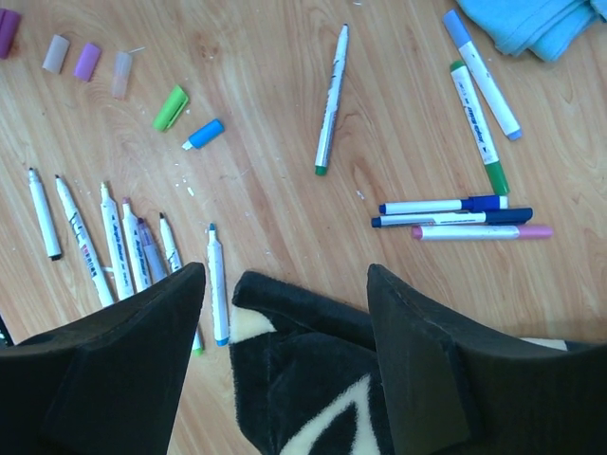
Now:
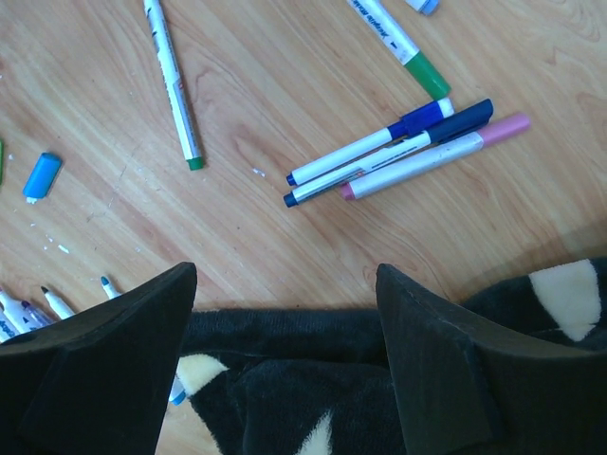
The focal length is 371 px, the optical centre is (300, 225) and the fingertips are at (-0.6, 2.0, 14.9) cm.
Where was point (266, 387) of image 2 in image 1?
[317, 347]
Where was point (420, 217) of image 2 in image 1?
[457, 270]
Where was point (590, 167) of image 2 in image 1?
[579, 280]
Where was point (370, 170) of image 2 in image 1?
[438, 223]
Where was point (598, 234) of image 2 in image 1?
[571, 330]
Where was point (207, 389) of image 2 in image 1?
[248, 342]
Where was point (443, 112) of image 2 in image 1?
[500, 204]
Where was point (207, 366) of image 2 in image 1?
[258, 323]
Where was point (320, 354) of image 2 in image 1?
[357, 341]
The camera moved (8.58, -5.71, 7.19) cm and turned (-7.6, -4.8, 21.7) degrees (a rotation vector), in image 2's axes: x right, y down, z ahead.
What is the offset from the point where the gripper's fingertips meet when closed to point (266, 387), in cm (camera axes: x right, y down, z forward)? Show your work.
In image 1: (317, 347)
Lens distortion: small
With the camera's turn undone = (317, 347) rotated by (7.6, 4.8, -21.7) degrees = (381, 276)
Disparity in x = 381 - 266 = 115 px
Pixels from centre = 381 - 300 = 81 px
Depth = (focal length * move right - pixels from centre * move ahead) / disparity = (371 * 8.58 - 81 * 7.19) / 115 = (3183.18 - 582.39) / 115 = 2600.79 / 115 = 22.6 cm
Right of the camera = (x - centre x) * depth / focal length = (266 - 300) * 22.6 / 371 = -2.1 cm
Down from the camera = (y - centre y) * depth / focal length = (387 - 225) * 22.6 / 371 = 9.9 cm
Offset = (right, down, depth) - fingertips = (-2.1, 9.9, 22.6) - (-0.6, 2.0, 14.9) = (-1.5, 7.9, 7.7) cm
If I closed now, would that point be between the fingertips? no
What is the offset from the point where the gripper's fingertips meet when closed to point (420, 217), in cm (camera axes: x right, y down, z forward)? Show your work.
In image 1: (457, 270)
Lens distortion: small
With the camera's turn undone = (457, 270) rotated by (7.6, 4.8, -21.7) degrees = (491, 153)
Disparity in x = 491 - 420 = 71 px
Pixels from centre = 491 - 300 = 191 px
Depth = (focal length * move right - pixels from centre * move ahead) / disparity = (371 * 8.58 - 191 * 7.19) / 71 = (3183.18 - 1373.29) / 71 = 1809.89 / 71 = 25.5 cm
Right of the camera = (x - centre x) * depth / focal length = (420 - 300) * 25.5 / 371 = 8.2 cm
Down from the camera = (y - centre y) * depth / focal length = (217 - 225) * 25.5 / 371 = -0.5 cm
Offset = (right, down, depth) - fingertips = (8.2, -0.5, 25.5) - (-0.6, 2.0, 14.9) = (8.8, -2.5, 10.6) cm
If I closed now, would that point be between the fingertips? no
